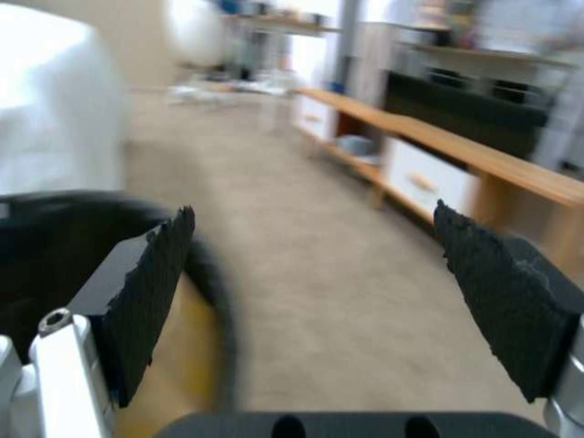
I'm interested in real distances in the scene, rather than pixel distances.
Operator: How far is pixel column 393, row 277 to pixel column 227, row 197? Roughly is fine. Don't use digits.
Robot: eighty-nine centimetres
Operator: Which of pixel column 227, row 197 or pixel column 393, row 277 is the shorter distance from the camera?
Robot: pixel column 393, row 277
Operator: Checking: how far is pixel column 309, row 100 from my camera right now? Roughly is fine. Don't use digits.
Robot: two hundred fourteen centimetres
Operator: Estimate depth: pixel column 126, row 174. Roughly is fine. Don't use digits.
Robot: one hundred sixty-one centimetres
Operator: Compute the depth of pixel column 320, row 228 in camera coordinates. Roughly is fine. Don't use digits.
Robot: one hundred forty-seven centimetres
Operator: Could you estimate how far pixel column 235, row 120 is from the camera? Roughly is fine. Don't use digits.
Robot: two hundred ninety-three centimetres
Operator: I want to know how far pixel column 299, row 365 is from the camera. Roughly is fine. Don't use digits.
Robot: eighty-three centimetres
